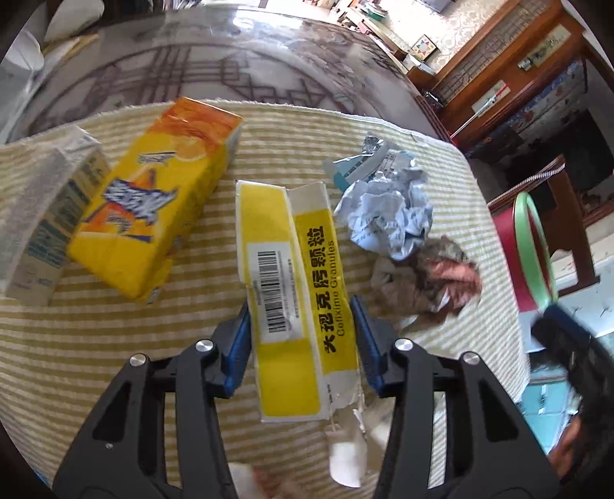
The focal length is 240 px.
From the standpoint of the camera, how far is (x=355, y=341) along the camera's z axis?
10.0 centimetres

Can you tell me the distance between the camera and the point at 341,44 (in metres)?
0.342

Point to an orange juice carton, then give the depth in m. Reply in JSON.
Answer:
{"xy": [154, 215], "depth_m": 0.101}

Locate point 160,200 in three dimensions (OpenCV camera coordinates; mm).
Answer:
(-74, -21, 104)

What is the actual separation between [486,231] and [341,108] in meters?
0.270

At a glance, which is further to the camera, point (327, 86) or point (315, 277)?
point (327, 86)

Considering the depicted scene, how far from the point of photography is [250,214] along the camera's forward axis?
0.108m

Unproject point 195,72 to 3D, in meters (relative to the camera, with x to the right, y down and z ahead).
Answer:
(-0.123, -0.188, 0.193)

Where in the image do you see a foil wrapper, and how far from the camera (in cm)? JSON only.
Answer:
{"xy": [368, 161], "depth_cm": 15.5}

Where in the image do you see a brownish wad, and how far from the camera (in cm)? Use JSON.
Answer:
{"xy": [426, 284], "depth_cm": 13.8}

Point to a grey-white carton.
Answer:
[50,215]

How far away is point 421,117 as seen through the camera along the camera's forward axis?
322mm

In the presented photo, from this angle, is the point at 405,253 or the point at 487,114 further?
the point at 487,114

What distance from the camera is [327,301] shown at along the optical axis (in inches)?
4.09

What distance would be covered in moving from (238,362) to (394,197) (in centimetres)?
11.5

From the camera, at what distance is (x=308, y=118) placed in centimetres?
21.5

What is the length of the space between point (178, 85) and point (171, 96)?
0.021 metres

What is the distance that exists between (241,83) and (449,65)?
2640mm

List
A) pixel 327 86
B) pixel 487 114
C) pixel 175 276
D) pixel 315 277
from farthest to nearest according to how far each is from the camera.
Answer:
1. pixel 487 114
2. pixel 327 86
3. pixel 175 276
4. pixel 315 277

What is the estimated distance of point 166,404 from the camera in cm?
9.8

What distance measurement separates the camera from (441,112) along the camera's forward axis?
185.9 centimetres
